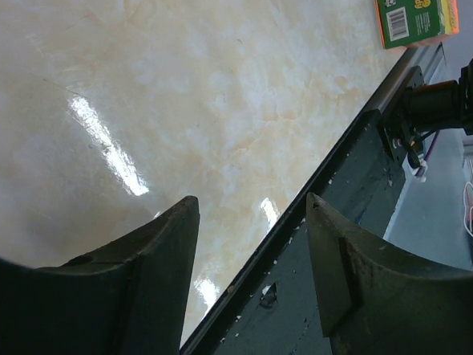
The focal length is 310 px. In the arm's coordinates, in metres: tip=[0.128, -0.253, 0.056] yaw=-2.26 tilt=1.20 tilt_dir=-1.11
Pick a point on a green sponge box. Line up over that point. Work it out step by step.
Green sponge box: at (417, 11)
Going straight down, the gripper lands at: (194, 204)
Error right in the image ≈ 0.282 m
Error up in the image ≈ 0.232 m
Image right, in the arm's axes = (cos(yaw), sin(yaw)) = (cos(-2.26), sin(-2.26)) = (-0.636, -0.772)
Image up, in the arm's axes = (-sin(yaw), cos(yaw)) = (0.772, -0.636)
Move = error right × image right + error up × image up = 0.282 × (-0.636, -0.772) + 0.232 × (0.772, -0.636) = (0.000, -0.365) m
New position = tip + move = (0.128, -0.253) + (0.000, -0.365) = (0.128, -0.618) m
Distance to move = √(0.000² + (-0.365)²) = 0.365 m
Already lined up (within 0.02 m)? 0.365 ≥ 0.02, so no
